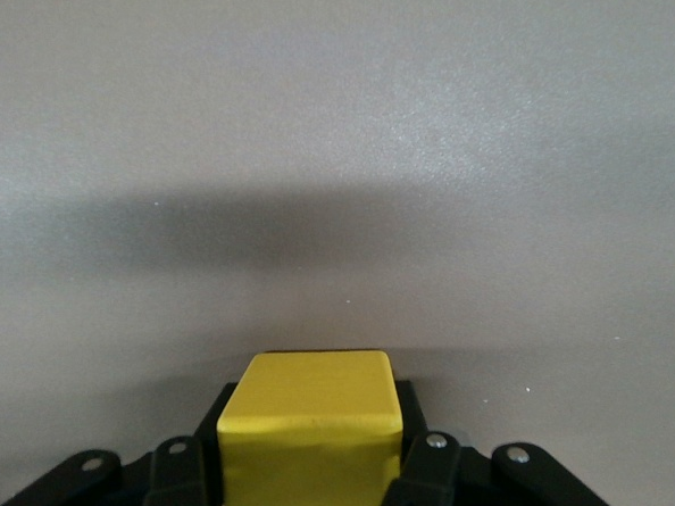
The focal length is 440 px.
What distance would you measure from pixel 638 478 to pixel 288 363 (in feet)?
0.448

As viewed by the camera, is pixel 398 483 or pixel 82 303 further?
pixel 82 303

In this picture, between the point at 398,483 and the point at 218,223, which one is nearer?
the point at 398,483

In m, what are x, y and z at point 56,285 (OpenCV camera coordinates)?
(-0.098, 0.011, 0.155)

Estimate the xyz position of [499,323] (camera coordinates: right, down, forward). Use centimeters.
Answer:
(5.7, 2.5, 15.3)

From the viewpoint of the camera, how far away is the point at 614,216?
0.479 ft

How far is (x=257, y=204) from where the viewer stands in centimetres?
14.9

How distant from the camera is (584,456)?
0.159 meters

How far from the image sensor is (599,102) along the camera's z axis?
14.1 cm

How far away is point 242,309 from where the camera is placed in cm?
15.5

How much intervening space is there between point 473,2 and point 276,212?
9.3 centimetres

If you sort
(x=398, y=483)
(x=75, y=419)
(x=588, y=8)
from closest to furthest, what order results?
1. (x=398, y=483)
2. (x=588, y=8)
3. (x=75, y=419)

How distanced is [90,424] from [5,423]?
0.031 meters

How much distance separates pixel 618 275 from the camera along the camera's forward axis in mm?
149

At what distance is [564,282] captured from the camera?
0.150m

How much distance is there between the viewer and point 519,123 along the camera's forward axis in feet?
0.468

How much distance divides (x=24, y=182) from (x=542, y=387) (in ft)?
0.635
